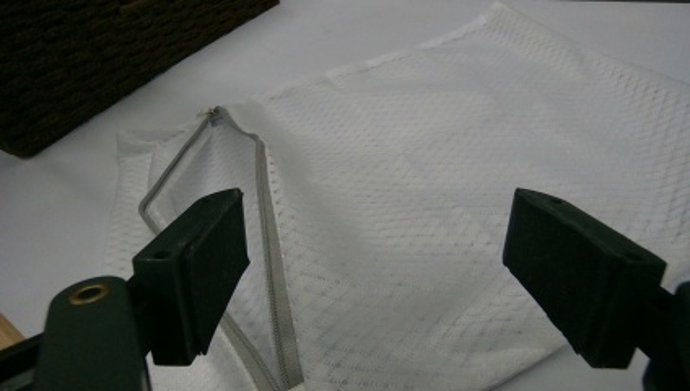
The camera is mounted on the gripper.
Of pixel <227, 245> and pixel <362, 339>, the one farther from the camera is pixel <362, 339>.
Pixel <438, 352> appears at a camera distance of 14.7 cm.
The depth at pixel <158, 48> is 37.5 cm.
The camera sees pixel <427, 28> at a depth of 37.2 cm.
The estimated depth of pixel <655, 175> from the camera is 19.6 cm.
